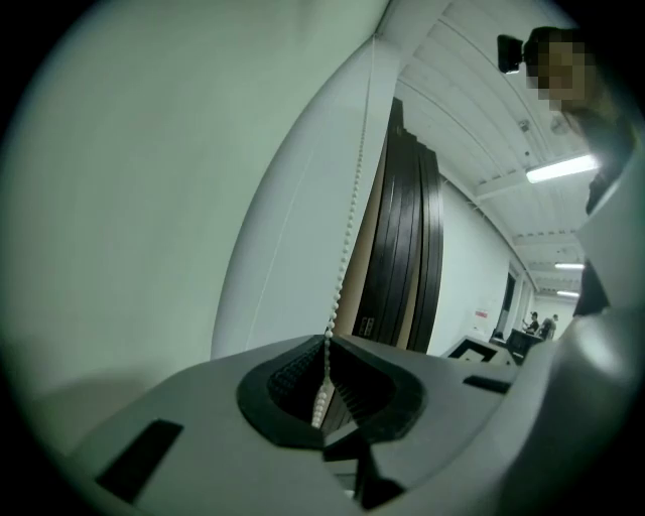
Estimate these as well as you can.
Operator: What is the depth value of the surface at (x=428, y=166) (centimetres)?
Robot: 57
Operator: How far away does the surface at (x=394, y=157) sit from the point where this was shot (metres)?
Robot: 0.40
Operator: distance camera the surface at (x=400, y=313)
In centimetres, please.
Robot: 51
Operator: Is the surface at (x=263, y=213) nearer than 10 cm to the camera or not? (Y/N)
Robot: N
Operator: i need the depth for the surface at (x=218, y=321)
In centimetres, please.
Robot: 25
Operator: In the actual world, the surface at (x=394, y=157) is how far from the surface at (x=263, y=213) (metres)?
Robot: 0.43
